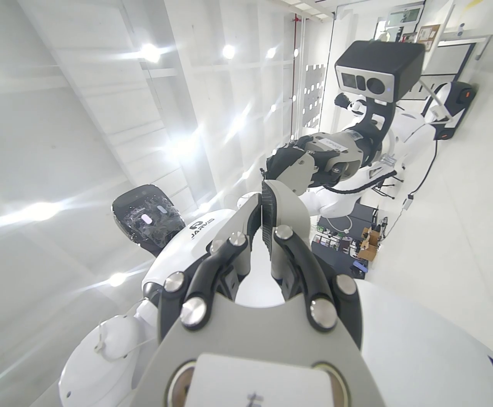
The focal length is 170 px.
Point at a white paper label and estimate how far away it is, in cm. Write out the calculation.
Pixel: (327, 142)
Endpoints: (320, 139), (344, 150)
Size in the image = √((344 - 320)² + (150 - 139)²) = 26 px
True size ≈ 3.6 cm
Depth = focal length × true size / size in the image = 170 × 3.6 / 26 = 23.5 cm
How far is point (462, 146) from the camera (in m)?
1.94
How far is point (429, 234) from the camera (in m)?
2.05
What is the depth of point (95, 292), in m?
3.52
